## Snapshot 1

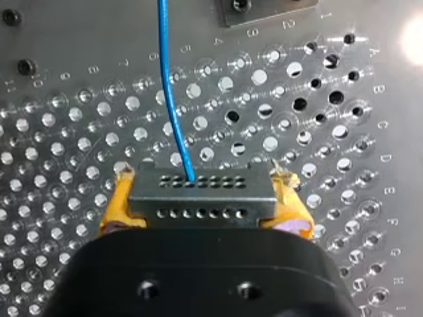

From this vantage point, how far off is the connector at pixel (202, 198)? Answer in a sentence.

From the viewpoint of this photo, the connector at pixel (202, 198) is 11.0 cm away.

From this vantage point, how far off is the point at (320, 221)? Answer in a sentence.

The image puts the point at (320, 221) at a depth of 27.1 cm.

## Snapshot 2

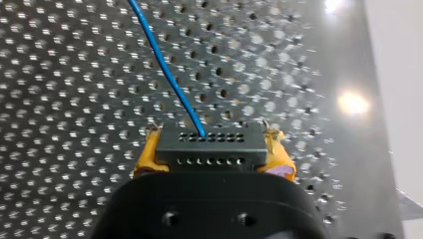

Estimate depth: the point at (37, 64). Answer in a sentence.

The distance from the camera to the point at (37, 64) is 29.4 cm.

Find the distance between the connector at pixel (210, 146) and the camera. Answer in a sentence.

Seen from the camera, the connector at pixel (210, 146) lies at a depth of 11.1 cm.

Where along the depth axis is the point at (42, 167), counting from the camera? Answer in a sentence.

The distance from the camera to the point at (42, 167) is 30.6 cm.

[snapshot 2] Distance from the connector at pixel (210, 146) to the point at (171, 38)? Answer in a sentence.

In the real scene, the point at (171, 38) and the connector at pixel (210, 146) are separated by 19.3 cm, point to point.

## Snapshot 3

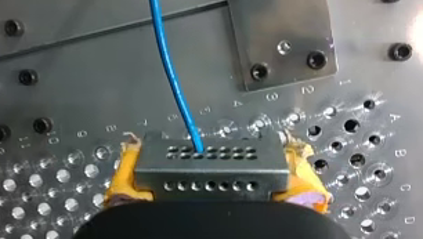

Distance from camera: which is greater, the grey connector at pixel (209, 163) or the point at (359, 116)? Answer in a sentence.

Between the point at (359, 116) and the grey connector at pixel (209, 163), the one that lies farther from the camera is the point at (359, 116).

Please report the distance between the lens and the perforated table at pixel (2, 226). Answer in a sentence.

In camera coordinates, the perforated table at pixel (2, 226) has a depth of 28.5 cm.

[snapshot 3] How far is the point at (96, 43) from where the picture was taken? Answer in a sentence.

The estimated depth of the point at (96, 43) from the camera is 25.3 cm.

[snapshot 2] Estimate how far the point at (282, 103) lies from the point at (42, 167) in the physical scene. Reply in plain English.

Straight-line distance, the point at (42, 167) to the point at (282, 103): 24.8 cm.

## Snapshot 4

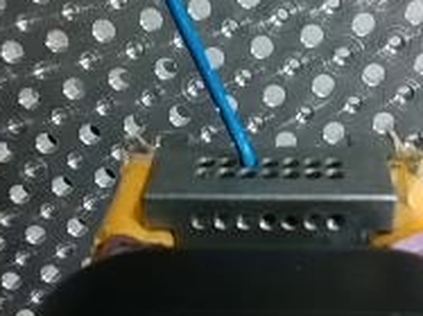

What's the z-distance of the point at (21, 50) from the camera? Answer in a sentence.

Relative to the camera, the point at (21, 50) sits at a depth of 28.5 cm.

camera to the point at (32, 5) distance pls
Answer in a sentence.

In this image, the depth of the point at (32, 5) is roughly 27.8 cm.

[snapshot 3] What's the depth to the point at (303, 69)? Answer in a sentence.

The point at (303, 69) has a depth from the camera of 23.5 cm.

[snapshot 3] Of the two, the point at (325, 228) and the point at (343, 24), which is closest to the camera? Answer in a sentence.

Depth-wise, of the point at (325, 228) and the point at (343, 24), the nearer is the point at (325, 228).

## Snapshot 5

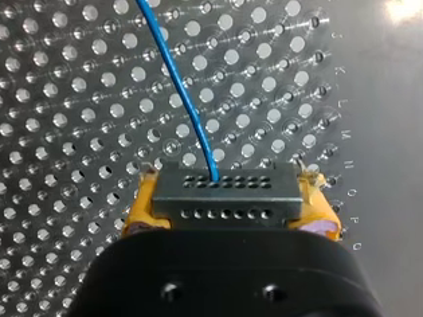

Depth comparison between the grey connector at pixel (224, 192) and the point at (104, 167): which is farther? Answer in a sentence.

Of the grey connector at pixel (224, 192) and the point at (104, 167), the one with the larger depth is the point at (104, 167).

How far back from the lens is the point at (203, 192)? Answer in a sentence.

The range from the camera to the point at (203, 192) is 11.8 cm.

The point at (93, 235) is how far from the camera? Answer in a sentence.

Measured from the camera, the point at (93, 235) is 30.0 cm away.

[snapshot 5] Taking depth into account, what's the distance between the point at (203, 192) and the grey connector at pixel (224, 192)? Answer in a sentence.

Going straight from the point at (203, 192) to the grey connector at pixel (224, 192) covers 0.6 cm.

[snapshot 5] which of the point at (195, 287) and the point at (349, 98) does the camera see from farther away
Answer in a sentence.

Checking the point at (195, 287) against the point at (349, 98), the farther from the camera turns out to be the point at (349, 98).

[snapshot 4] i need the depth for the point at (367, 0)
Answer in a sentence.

From where the picture was taken, the point at (367, 0) is about 25.1 cm away.

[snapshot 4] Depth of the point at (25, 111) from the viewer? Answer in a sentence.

The image puts the point at (25, 111) at a depth of 29.4 cm.

